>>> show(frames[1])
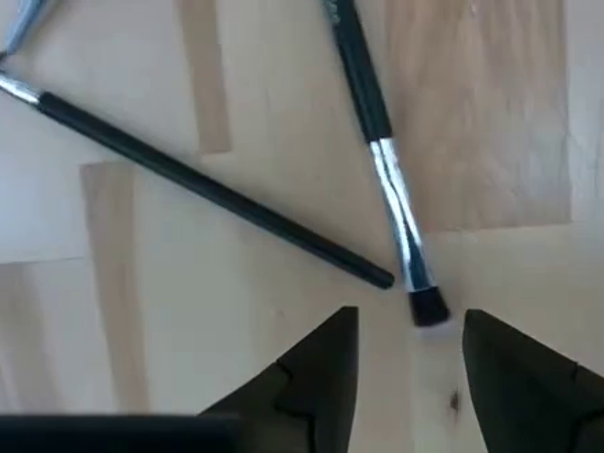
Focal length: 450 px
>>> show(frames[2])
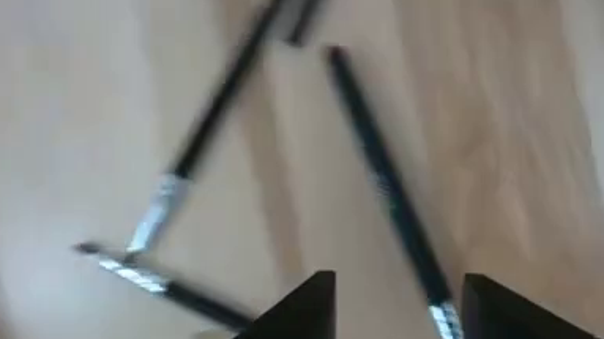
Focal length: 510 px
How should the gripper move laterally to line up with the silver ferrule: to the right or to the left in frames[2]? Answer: left
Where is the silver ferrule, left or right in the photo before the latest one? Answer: right
